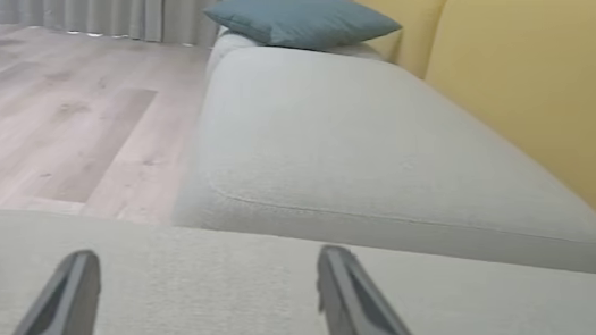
[request] what is distance of the blue pillow at [302, 18] to the camera
[reply] 175.2 centimeters
[request] depth from camera for point [3, 101]
[reply] 196.0 centimeters
[request] Please compute the straight-line distance between the blue pillow at [302, 18] and point [394, 42].
[reply] 37.2 centimeters
[request] What distance is there between point [377, 216] and point [279, 313]?
[reply] 33.0 centimeters
[request] point [394, 42] further from lens than point [279, 313]
[reply] yep
